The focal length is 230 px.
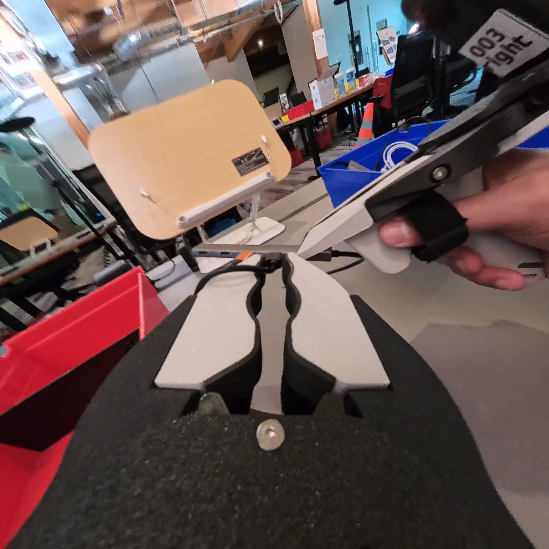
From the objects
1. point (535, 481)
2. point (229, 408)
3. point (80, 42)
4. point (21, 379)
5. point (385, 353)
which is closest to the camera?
point (385, 353)

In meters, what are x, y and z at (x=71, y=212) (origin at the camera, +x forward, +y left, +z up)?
(4.544, 3.997, 1.233)

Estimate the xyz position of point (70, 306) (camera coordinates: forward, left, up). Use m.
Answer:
(0.357, 0.317, -0.050)

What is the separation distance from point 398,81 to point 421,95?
0.388 m

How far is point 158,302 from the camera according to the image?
0.377m

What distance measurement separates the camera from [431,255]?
0.430 ft

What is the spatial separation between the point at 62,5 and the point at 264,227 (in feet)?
17.706

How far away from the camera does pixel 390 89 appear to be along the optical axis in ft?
7.571

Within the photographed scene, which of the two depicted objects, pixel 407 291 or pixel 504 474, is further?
pixel 407 291

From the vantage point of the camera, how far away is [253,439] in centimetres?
4.9

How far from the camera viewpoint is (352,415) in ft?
0.197

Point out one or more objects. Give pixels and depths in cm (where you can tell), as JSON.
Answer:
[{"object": "white stand", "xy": [190, 157], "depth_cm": 44.8}, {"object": "black cable", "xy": [225, 270]}, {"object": "blue bin", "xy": [350, 181], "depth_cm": 40.1}, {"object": "hub", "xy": [246, 248], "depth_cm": 16.2}]

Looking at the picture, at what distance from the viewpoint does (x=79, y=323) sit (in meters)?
0.365

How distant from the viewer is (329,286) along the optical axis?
0.099 m

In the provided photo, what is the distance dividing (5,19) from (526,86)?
5082 millimetres

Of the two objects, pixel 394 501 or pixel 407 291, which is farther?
pixel 407 291

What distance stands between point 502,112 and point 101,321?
499 millimetres

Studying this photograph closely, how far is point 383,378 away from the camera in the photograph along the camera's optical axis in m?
0.064
